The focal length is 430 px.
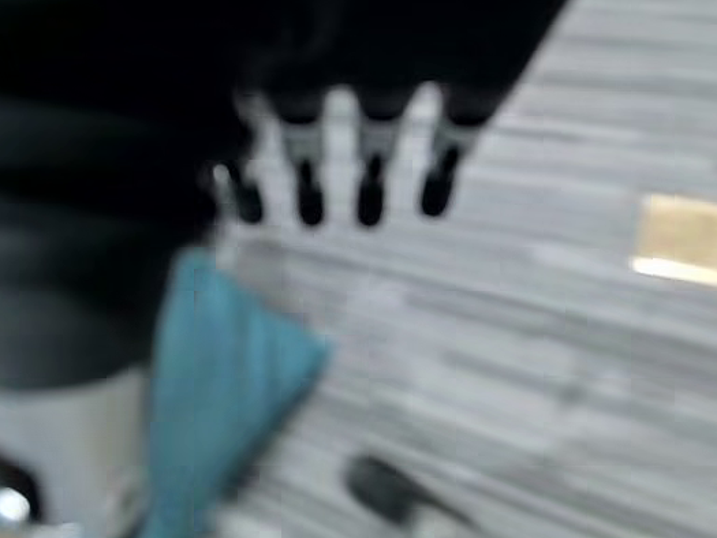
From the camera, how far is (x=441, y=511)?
0.480 m

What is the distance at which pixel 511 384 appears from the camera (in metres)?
0.545

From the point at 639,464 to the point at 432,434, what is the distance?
9.11 inches

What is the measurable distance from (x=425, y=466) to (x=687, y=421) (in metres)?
0.303

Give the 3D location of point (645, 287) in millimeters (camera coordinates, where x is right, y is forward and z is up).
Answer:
(362, 555, -24)

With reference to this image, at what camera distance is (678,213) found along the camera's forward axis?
578mm

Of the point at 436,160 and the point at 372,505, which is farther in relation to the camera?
the point at 372,505

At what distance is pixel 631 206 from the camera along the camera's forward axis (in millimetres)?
596

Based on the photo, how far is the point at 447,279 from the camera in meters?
0.612

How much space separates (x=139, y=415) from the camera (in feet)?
0.294

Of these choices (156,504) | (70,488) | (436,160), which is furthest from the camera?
(156,504)

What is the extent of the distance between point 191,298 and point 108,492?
1.208 feet

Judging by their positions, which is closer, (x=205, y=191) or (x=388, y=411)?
(x=205, y=191)

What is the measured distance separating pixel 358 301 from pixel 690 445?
0.427m

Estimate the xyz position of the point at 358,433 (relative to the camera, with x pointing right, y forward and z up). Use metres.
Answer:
(0.000, 0.558, -0.217)

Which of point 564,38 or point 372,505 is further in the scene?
point 564,38

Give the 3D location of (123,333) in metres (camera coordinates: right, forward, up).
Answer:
(-0.041, 0.074, -0.011)

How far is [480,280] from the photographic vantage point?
60.2 cm

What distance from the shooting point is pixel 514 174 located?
25.55 inches

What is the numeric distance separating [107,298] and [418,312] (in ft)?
1.808

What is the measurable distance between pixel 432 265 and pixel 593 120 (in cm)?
31.9

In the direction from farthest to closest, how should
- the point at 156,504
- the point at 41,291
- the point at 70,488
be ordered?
the point at 156,504 > the point at 70,488 > the point at 41,291

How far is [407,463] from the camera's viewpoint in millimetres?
534
